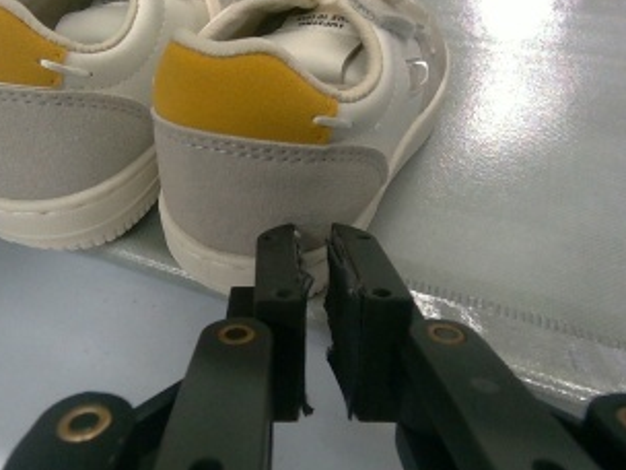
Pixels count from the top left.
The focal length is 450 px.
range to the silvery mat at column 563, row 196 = 6.6 inches
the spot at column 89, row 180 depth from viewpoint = 5.2 inches
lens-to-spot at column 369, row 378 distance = 3.0 inches
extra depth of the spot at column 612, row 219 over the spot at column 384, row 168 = 2.4 inches
